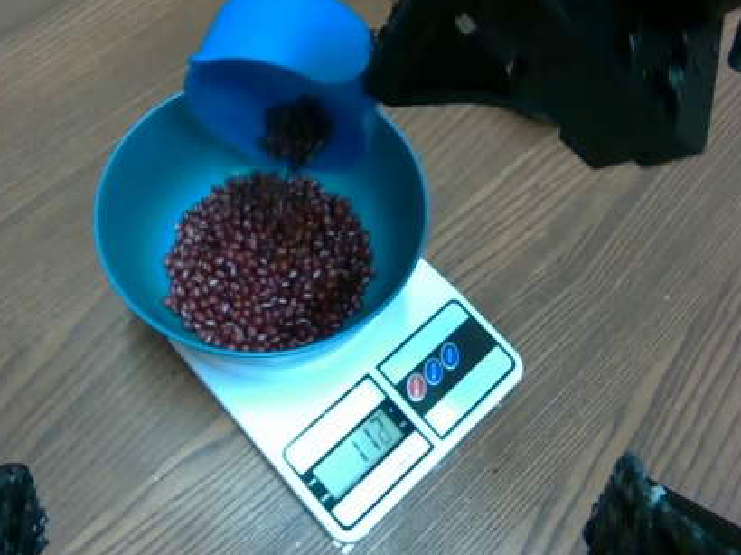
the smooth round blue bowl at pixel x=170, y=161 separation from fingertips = 284 mm.
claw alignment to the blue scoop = 16 mm left, 58 mm up.
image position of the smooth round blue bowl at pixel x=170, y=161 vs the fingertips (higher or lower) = Higher.
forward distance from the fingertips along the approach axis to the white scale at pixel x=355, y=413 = 198 mm.
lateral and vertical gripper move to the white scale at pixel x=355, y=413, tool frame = 15 mm right, 136 mm down.
